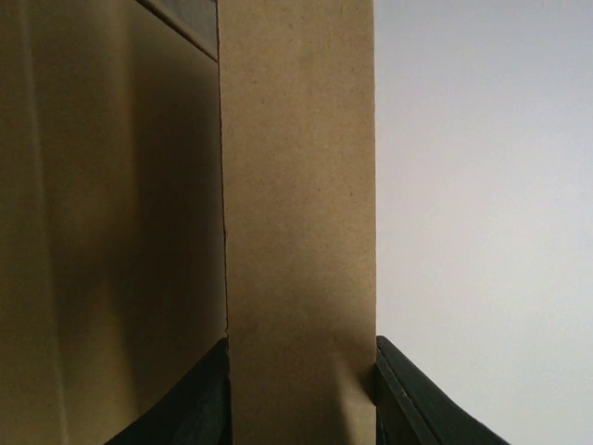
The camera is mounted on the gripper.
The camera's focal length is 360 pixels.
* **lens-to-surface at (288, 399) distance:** 0.076 meters
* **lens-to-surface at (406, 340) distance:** 0.410 meters
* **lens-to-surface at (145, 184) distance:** 0.127 meters
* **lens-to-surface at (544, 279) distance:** 0.356 meters
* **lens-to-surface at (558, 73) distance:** 0.299 meters
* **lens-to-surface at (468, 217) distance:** 0.352 meters
